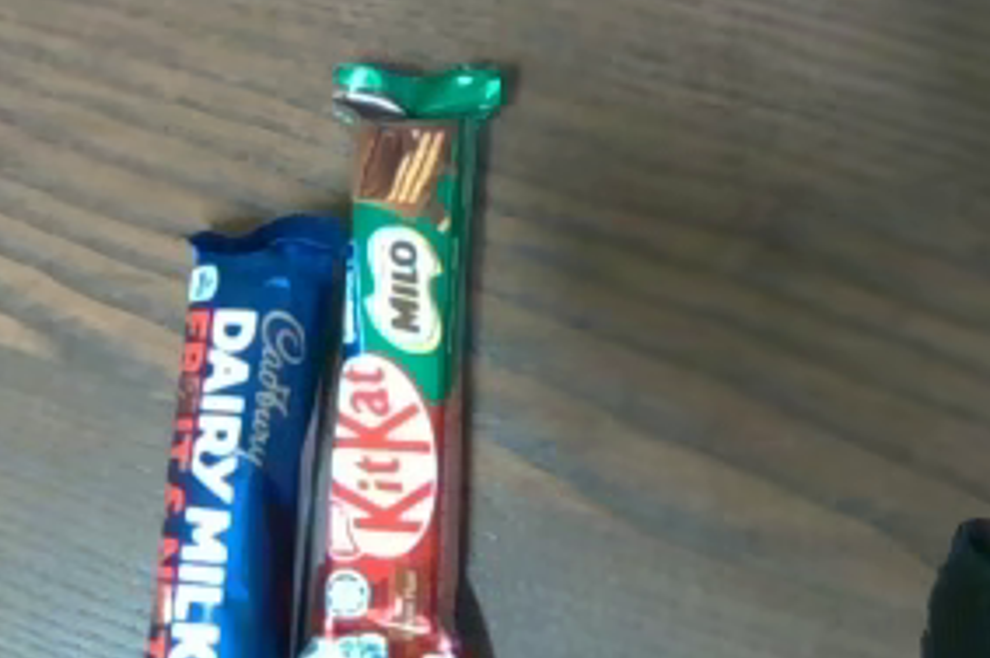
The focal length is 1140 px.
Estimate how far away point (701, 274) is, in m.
0.26
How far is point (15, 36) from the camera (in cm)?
29.9
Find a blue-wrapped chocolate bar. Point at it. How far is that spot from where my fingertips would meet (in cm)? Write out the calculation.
Where the fingertips would meet: at (384, 580), depth ≈ 9.5 cm
Blue-wrapped chocolate bar: at (267, 274), depth ≈ 24.9 cm
Ahead = object depth - fingertip depth = 24.9 - 9.5 = 15.4 cm
Right of the fingertips ≈ -2.7 cm
Down from the fingertips ≈ -1.3 cm
Distance = √(ahead² + right² + down²) = √(15.4² + (-2.7)² + (-1.3)²) = 15.7 cm
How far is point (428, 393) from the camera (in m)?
0.24
